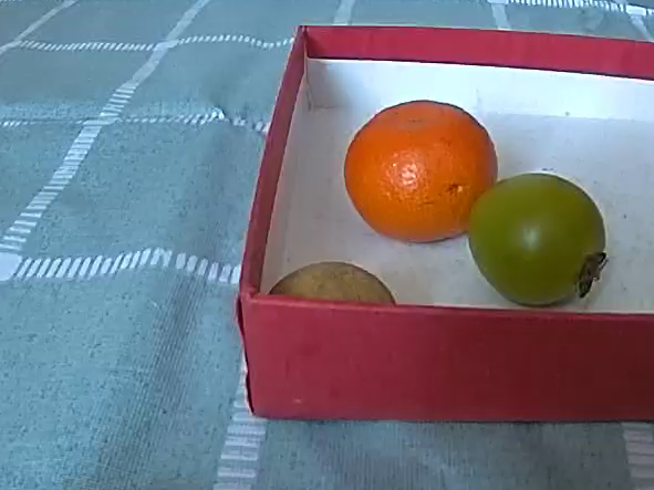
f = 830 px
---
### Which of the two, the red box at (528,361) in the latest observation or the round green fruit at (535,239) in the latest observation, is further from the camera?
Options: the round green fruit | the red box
the round green fruit

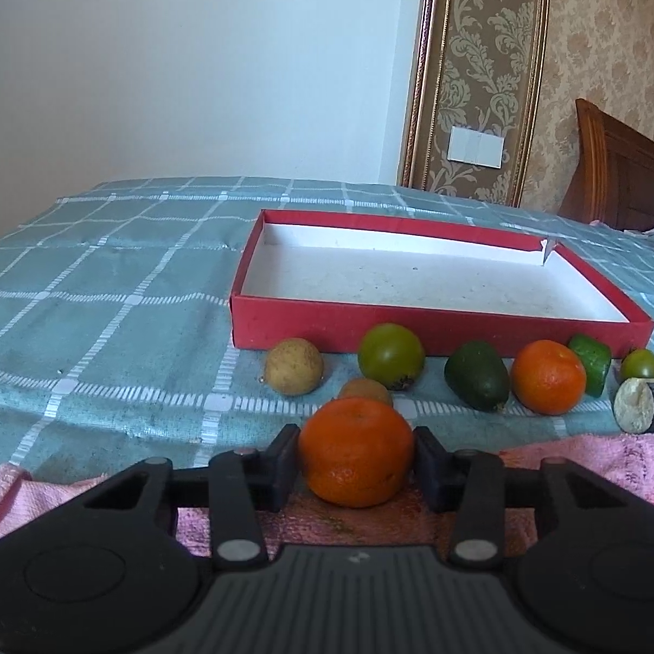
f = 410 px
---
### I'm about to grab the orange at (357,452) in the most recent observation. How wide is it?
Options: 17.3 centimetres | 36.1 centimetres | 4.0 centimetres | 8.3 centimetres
4.0 centimetres

